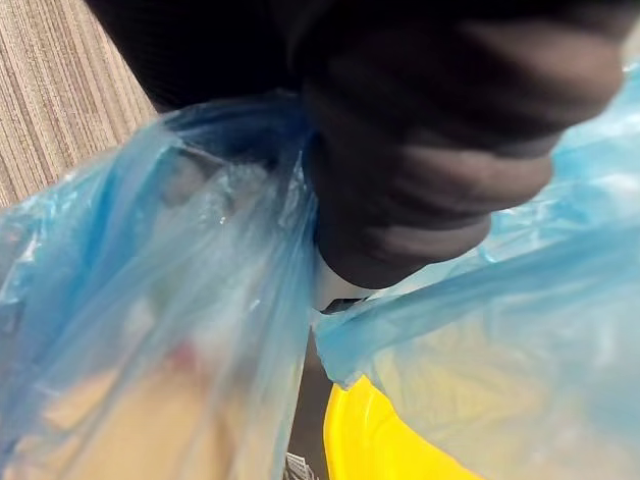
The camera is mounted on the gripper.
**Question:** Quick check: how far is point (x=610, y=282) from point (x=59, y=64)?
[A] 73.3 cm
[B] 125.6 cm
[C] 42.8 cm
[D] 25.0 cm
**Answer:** [A]

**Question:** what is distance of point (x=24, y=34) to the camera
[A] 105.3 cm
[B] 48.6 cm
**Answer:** [B]

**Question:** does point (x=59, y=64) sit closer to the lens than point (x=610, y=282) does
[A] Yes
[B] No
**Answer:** [B]

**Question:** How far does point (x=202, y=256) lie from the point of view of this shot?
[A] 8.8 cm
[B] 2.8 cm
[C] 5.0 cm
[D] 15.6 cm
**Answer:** [D]

